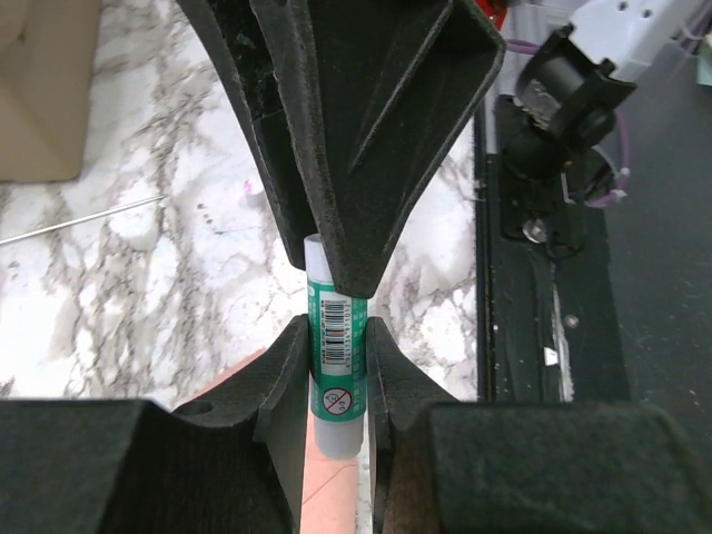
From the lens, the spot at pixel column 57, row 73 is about 38.3 cm away.
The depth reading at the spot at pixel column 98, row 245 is 39.7 cm.
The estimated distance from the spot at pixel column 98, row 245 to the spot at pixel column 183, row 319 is 11.1 cm.
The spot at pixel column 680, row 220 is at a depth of 47.5 cm.
